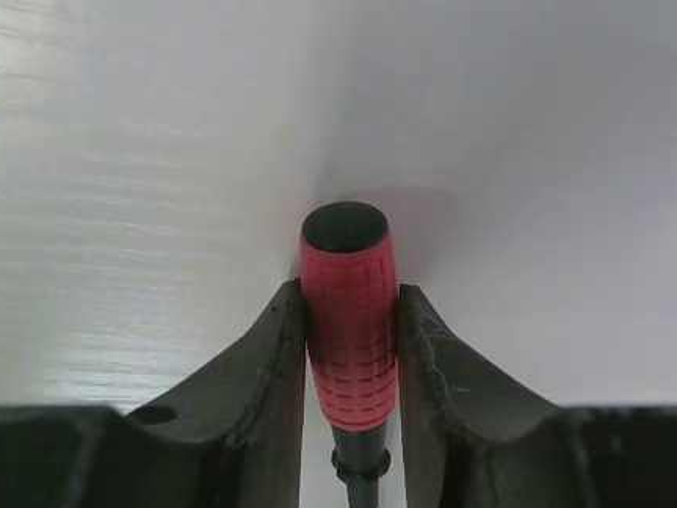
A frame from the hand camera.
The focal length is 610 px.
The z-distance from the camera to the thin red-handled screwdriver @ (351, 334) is thirteen centimetres.
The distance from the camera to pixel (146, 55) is twelve centimetres.
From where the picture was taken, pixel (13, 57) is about twelve centimetres away.
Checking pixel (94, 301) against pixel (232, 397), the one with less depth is pixel (232, 397).
